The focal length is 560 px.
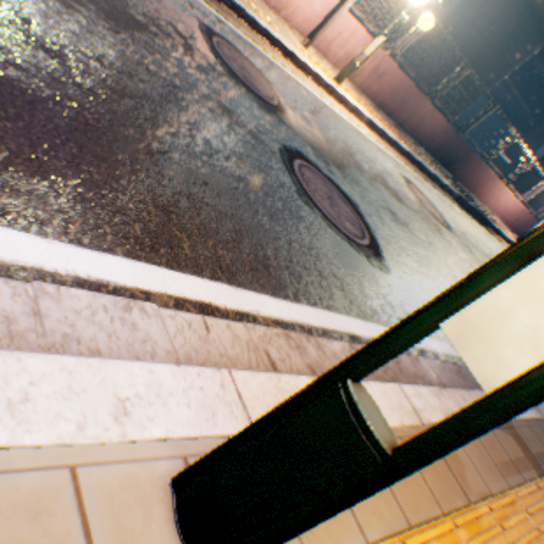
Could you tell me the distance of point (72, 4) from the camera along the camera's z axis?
136 inches

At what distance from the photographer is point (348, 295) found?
13.0ft

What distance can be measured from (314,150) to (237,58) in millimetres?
1422

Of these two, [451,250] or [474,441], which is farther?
[451,250]

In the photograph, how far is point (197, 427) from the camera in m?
1.56

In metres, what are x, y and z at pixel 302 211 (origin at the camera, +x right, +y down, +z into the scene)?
(0.22, -0.49, 4.42)

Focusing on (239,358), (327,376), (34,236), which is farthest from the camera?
(239,358)

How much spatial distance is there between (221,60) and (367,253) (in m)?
2.53

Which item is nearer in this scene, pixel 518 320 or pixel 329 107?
pixel 518 320

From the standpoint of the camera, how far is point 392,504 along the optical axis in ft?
7.02

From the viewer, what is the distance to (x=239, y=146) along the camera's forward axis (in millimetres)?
4251

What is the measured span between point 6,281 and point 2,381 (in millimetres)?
535

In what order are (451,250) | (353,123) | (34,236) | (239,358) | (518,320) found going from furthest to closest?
(353,123)
(451,250)
(239,358)
(34,236)
(518,320)

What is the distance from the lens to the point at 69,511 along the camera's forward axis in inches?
43.6

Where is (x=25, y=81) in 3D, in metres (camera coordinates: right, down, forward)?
(-1.13, -0.87, 2.40)

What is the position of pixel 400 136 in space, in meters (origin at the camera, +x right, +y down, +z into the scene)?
(3.20, -3.52, 14.52)

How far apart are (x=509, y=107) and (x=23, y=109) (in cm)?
7457

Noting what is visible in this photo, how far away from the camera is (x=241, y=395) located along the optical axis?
181cm

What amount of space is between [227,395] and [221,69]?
4438 mm

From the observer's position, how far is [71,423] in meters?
1.23

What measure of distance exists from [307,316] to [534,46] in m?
18.4

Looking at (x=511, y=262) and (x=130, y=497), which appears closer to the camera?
(x=511, y=262)

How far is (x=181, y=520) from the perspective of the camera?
1.29 meters
